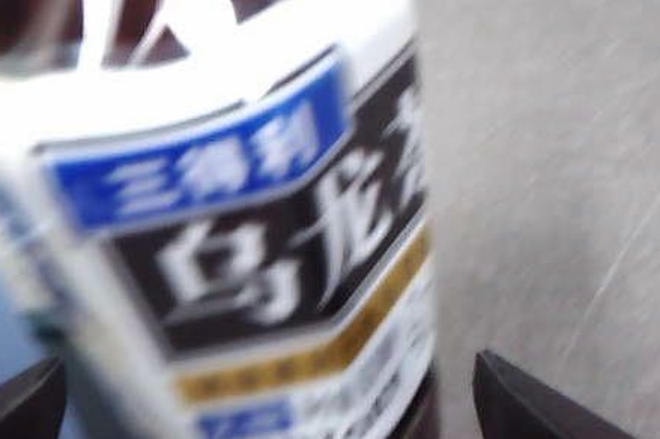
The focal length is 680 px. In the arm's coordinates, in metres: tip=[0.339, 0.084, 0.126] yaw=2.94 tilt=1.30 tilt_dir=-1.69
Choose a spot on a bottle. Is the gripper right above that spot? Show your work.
Bottle: pixel (227, 202)
Going straight down, the gripper lands at: (274, 375)
Offset right in the image ≈ 0.010 m, after correcting for the viewing angle (in raw pixels, the point is left of the landing spot)
Offset up in the image ≈ -0.022 m, after correcting for the viewing angle (in raw pixels, the point is above the landing spot)
Image right, in the arm's axes = (cos(yaw), sin(yaw)) = (cos(2.94), sin(2.94)) = (-0.980, 0.200)
Image up, in the arm's axes = (-sin(yaw), cos(yaw)) = (-0.200, -0.980)
Move = offset right * image right + offset up * image up = 0.010 * (-0.980, 0.200) + (-0.022) * (-0.200, -0.980) = (-0.005, 0.024) m
New position = tip + move = (0.339, 0.084) + (-0.005, 0.024) = (0.334, 0.108) m
Length of the move = sqrt((-0.005)^2 + 0.024^2) = 0.025 m
Lined up (within 0.02 m)? 0.025 >= 0.02, so no
